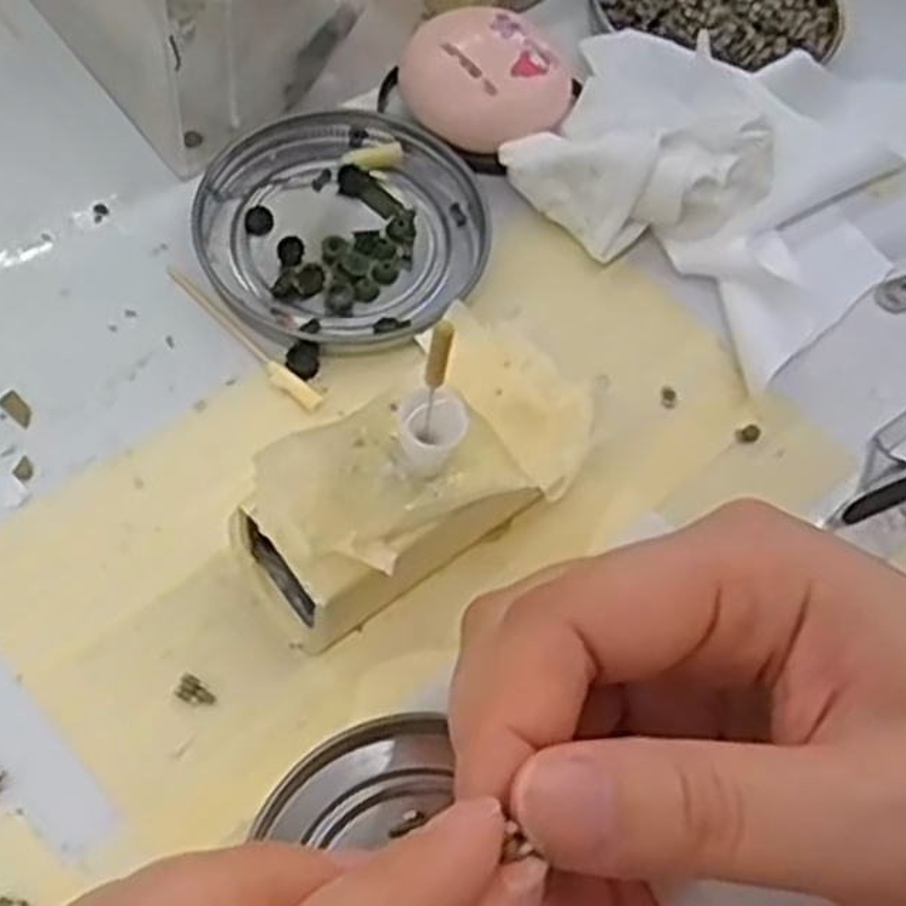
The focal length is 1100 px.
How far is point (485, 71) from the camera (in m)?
0.307
